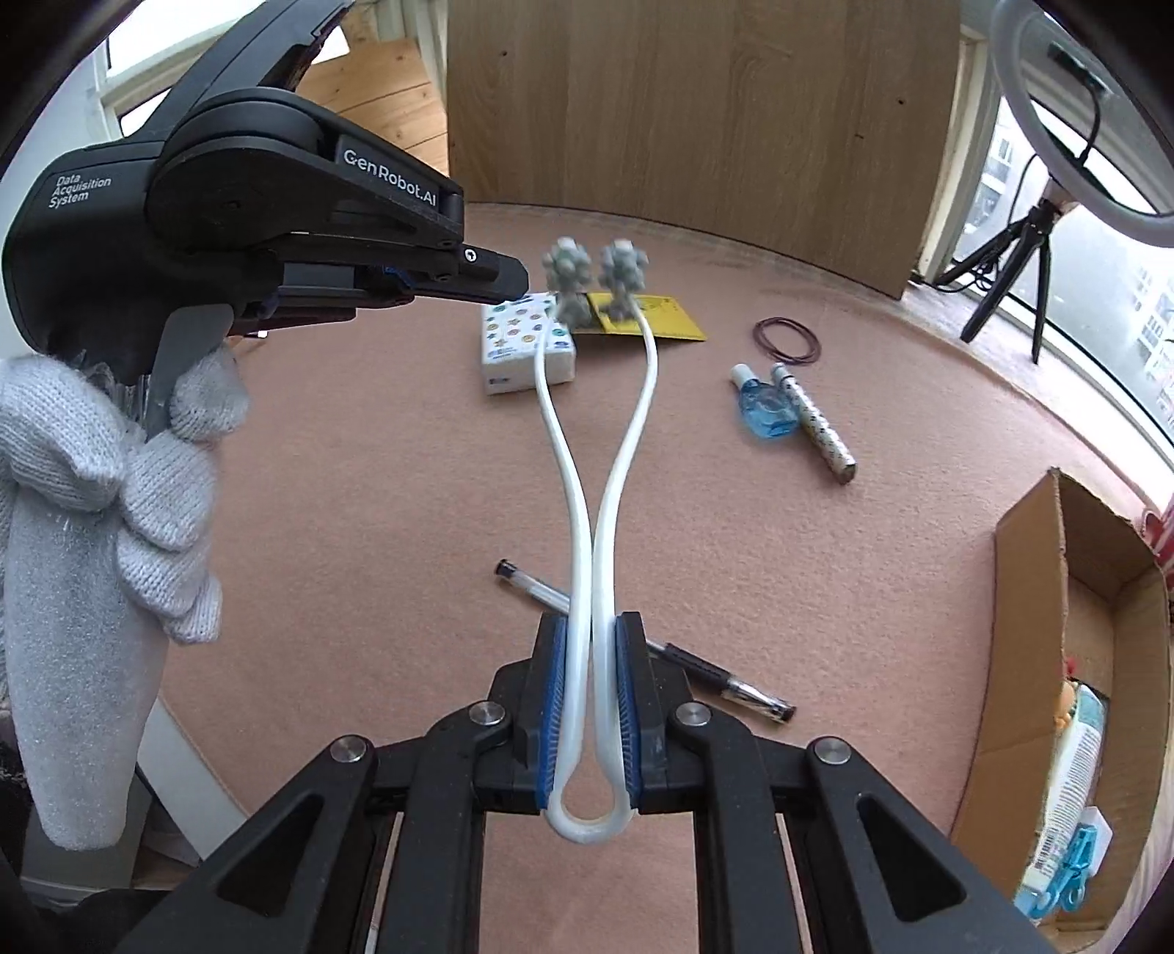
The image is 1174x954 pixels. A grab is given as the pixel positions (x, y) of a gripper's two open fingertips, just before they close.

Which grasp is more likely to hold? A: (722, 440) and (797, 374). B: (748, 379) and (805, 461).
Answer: A

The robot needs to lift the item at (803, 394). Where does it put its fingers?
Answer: [[712, 424], [828, 410]]

